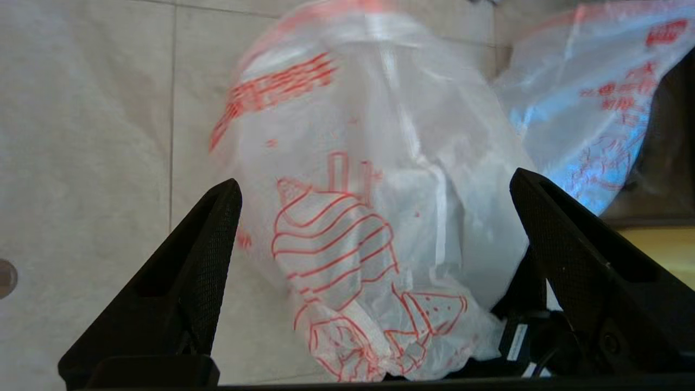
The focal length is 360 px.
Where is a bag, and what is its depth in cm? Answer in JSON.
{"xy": [592, 61], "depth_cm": 53.4}
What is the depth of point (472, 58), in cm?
73.0
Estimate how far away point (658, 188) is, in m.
0.717
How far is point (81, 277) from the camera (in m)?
0.514
